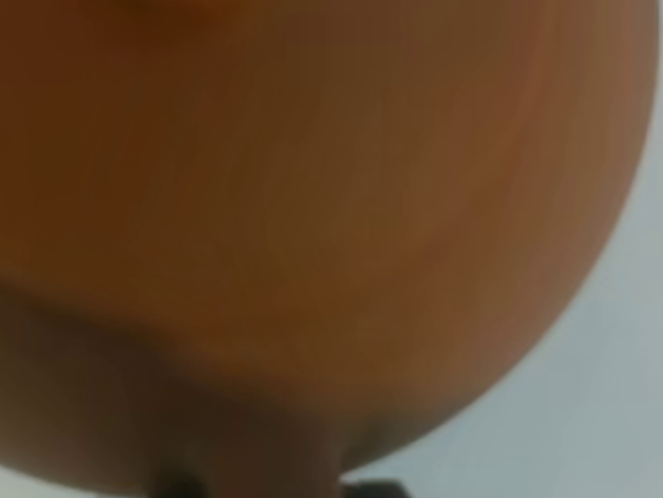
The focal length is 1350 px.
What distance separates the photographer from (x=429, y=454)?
522mm

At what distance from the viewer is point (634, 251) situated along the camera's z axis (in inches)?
20.01

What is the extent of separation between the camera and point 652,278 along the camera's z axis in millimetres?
511

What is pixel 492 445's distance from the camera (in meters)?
0.52

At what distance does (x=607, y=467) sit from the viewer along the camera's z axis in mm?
528

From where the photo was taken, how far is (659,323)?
51.5 centimetres

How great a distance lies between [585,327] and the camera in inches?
20.39

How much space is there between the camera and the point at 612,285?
0.51 metres
